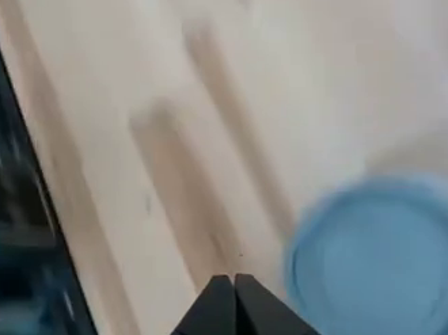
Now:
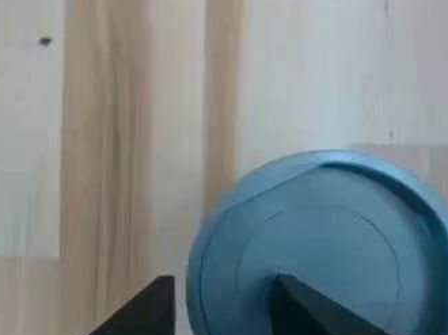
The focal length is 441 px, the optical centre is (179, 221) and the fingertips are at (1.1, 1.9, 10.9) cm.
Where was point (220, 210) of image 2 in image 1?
[289, 246]
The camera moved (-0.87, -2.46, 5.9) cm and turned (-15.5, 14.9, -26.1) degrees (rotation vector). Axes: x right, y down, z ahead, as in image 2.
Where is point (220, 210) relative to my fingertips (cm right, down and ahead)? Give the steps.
Same point in image 1: (289, 246)
Lens distortion: small
With the camera's turn undone = (289, 246) rotated by (15.5, -14.9, 26.1) degrees = (181, 150)
Parallax in y = 150 - 210 = -60 px
Pixels from centre = 150 - 221 = -71 px
Depth = (focal length * move down - pixels from centre * move ahead) / parallax = (441 * (-2.46) - (-71) * 5.9) / (-60) = (-1084.86 - (-418.9)) / (-60) = -665.96 / (-60) = 11.1 cm
Right of the camera = (x - centre x) * depth / focal length = (220 - 179) * 11.1 / 441 = 1.0 cm
Down from the camera = (y - centre y) * depth / focal length = (210 - 221) * 11.1 / 441 = -0.3 cm
From the fingertips = (right, down, depth) - fingertips = (1.0, -0.3, 11.1) - (1.1, 1.9, 10.9) = (-0.1, -2.2, 0.2) cm
Between the fingers? no
